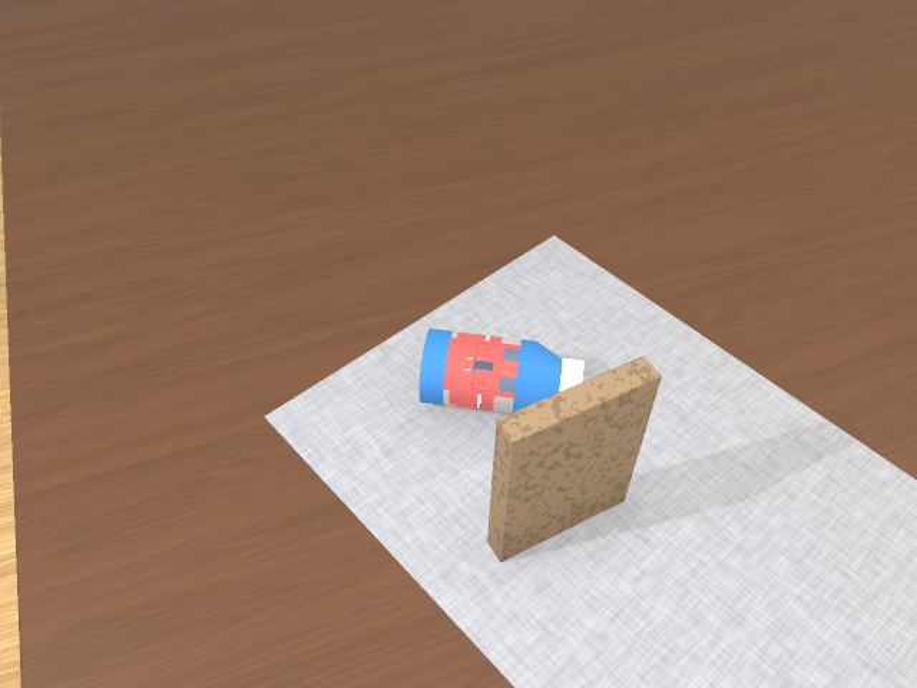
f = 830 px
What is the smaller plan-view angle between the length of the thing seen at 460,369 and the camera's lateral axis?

9 deg.

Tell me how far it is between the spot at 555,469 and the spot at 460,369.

11 centimetres.

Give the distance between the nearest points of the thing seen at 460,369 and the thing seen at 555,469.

4 centimetres.

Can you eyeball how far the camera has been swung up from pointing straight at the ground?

42 deg.

